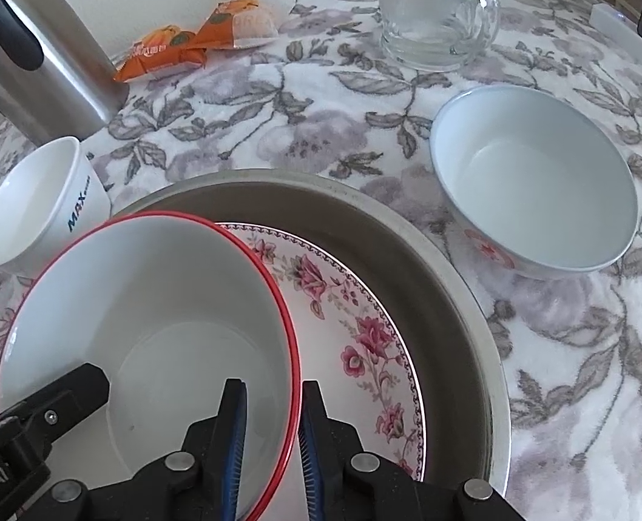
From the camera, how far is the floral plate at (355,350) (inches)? I'd estimate 5.5in.
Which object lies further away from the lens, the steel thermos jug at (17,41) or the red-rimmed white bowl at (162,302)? It would be the steel thermos jug.
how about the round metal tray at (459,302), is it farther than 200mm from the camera no
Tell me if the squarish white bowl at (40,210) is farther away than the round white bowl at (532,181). yes
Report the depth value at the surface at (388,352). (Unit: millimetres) 124mm from the camera.
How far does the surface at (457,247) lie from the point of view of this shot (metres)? It's roughly 0.197m from the lens.
